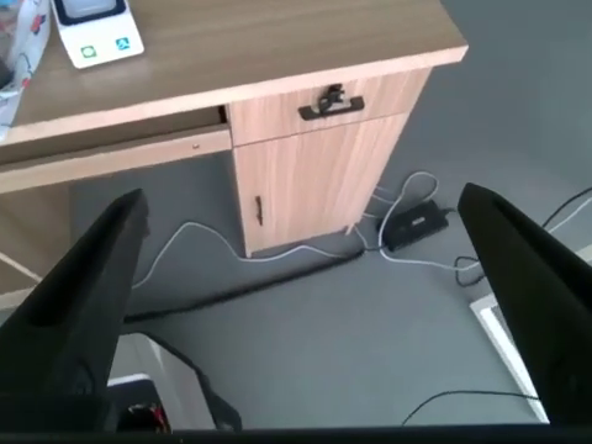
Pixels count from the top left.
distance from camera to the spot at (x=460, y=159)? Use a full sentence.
The camera is separated from the spot at (x=460, y=159) by 1.460 m.

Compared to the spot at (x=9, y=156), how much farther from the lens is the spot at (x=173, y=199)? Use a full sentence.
The distance from the camera to the spot at (x=173, y=199) exceeds that to the spot at (x=9, y=156) by 0.701 m.

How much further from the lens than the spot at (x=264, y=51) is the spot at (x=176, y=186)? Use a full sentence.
From the camera, the spot at (x=176, y=186) is more distant than the spot at (x=264, y=51) by 0.738 m.

